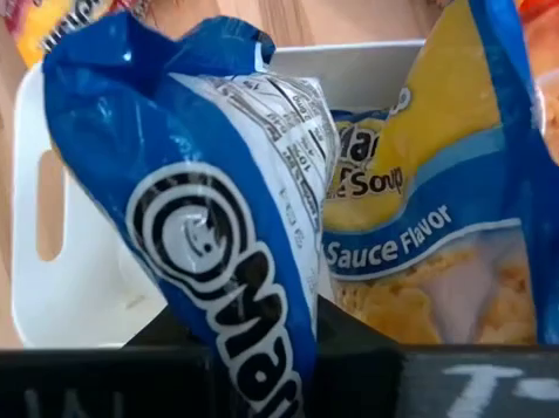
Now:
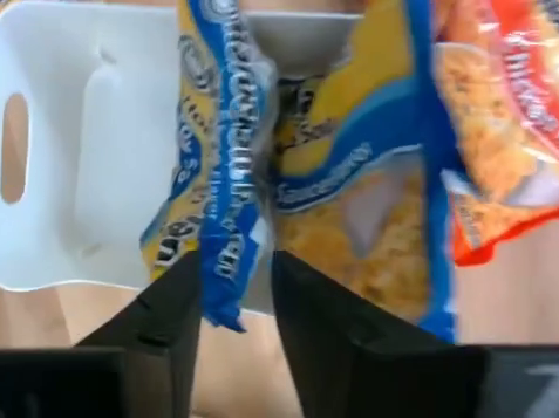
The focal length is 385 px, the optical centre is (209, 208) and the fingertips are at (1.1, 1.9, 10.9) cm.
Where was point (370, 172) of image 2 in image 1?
[455, 248]
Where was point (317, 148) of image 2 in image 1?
[377, 204]
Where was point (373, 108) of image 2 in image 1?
[450, 166]
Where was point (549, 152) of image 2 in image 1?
out of view
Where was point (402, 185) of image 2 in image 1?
[499, 273]
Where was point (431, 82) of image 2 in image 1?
[536, 134]
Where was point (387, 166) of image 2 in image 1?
[477, 245]
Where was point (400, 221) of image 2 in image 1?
[498, 327]
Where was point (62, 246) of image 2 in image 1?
[106, 298]
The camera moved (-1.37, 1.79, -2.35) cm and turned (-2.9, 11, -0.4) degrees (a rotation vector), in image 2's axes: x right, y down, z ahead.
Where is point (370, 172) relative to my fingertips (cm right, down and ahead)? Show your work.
In image 1: (455, 248)
Lens distortion: small
With the camera's turn undone = (455, 248) rotated by (2.9, -11, 0.4) degrees = (360, 227)
Shift in y = 227 − 172 = 55 px
Pixels from centre = 227 − 208 = 19 px
Depth = (focal length × move down − pixels from centre × move ahead) ÷ shift = (385 × 1.79 − 19 × (-2.35)) ÷ 55 = (689.15 − (-44.65)) ÷ 55 = 733.8 ÷ 55 = 13.3 cm
Right of the camera = (x − centre x) × depth ÷ focal length = (370 − 209) × 13.3 ÷ 385 = 5.6 cm
Down from the camera = (y − centre y) × depth ÷ focal length = (172 − 208) × 13.3 ÷ 385 = -1.2 cm
Offset = (right, down, depth) − fingertips = (5.6, -1.2, 13.3) − (1.1, 1.9, 10.9) = (4.5, -3.1, 2.4) cm
Between the fingers? no
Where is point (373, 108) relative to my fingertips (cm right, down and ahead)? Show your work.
In image 1: (450, 166)
Lens distortion: small
With the camera's turn undone = (450, 166) rotated by (2.9, -11, 0.4) degrees = (359, 152)
Shift in y = 152 − 108 = 44 px
Pixels from centre = 152 − 208 = -56 px
Depth = (focal length × move down − pixels from centre × move ahead) ÷ shift = (385 × 1.79 − (-56) × (-2.35)) ÷ 44 = (689.15 − 131.6) ÷ 44 = 557.55 ÷ 44 = 12.7 cm
Right of the camera = (x − centre x) × depth ÷ focal length = (373 − 209) × 12.7 ÷ 385 = 5.4 cm
Down from the camera = (y − centre y) × depth ÷ focal length = (108 − 208) × 12.7 ÷ 385 = -3.3 cm
Offset = (right, down, depth) − fingertips = (5.4, -3.3, 12.7) − (1.1, 1.9, 10.9) = (4.3, -5.2, 1.8) cm
Between the fingers? no
